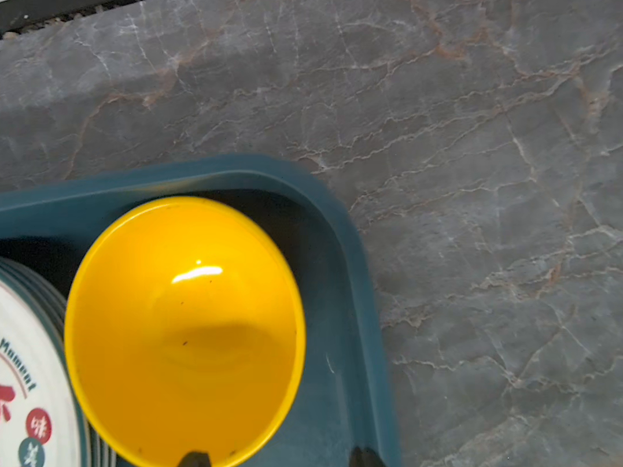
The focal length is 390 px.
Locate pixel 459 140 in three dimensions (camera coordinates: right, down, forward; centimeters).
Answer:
(7.6, -4.6, 21.5)

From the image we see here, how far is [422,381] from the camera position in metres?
0.208

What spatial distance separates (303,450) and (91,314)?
128 millimetres

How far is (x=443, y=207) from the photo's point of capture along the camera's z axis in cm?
21.3

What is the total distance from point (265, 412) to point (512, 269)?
0.140m

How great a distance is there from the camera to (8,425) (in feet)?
0.666

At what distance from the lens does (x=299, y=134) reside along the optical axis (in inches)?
8.87

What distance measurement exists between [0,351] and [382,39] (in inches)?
10.73

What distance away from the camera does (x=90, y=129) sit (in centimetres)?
24.3

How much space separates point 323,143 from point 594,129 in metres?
0.134

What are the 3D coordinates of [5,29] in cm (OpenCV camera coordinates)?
(-22.9, -14.3, 27.5)

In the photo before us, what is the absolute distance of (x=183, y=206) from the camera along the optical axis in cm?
16.2

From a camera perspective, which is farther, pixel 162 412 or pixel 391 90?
pixel 391 90

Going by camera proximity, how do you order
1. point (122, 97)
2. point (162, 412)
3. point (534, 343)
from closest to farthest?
point (162, 412)
point (534, 343)
point (122, 97)

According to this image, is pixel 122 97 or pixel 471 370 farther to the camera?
pixel 122 97

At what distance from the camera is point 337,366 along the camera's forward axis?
0.680ft

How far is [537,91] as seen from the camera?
21.2cm

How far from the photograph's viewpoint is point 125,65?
0.243 metres

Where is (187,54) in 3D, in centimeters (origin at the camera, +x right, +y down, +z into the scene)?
(-7.8, -10.4, 23.8)

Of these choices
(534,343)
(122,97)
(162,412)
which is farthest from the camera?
(122,97)

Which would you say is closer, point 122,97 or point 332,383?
point 332,383

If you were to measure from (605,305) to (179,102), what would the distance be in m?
0.251

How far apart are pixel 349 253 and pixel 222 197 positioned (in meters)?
0.067
